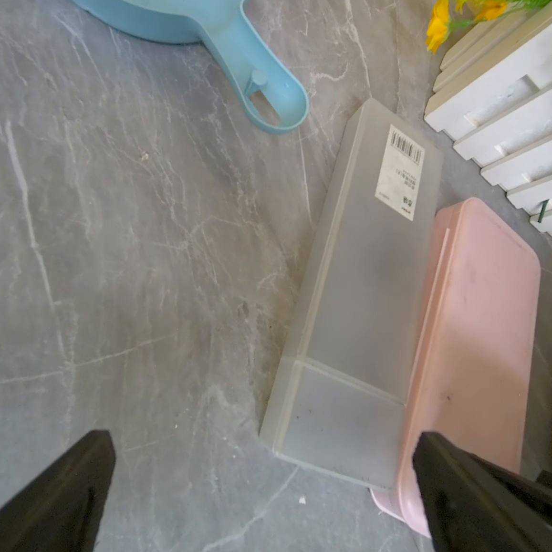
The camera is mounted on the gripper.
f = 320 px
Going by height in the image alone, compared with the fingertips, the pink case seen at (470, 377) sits higher.
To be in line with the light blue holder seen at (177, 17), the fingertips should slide 4.3 cm left.
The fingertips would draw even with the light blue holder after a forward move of 14.6 cm.
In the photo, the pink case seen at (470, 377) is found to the right of the gripper.
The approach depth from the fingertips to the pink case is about 8.4 cm.
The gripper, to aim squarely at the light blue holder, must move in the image up.
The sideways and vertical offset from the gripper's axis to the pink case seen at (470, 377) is 12.9 cm right and 5.6 cm down.
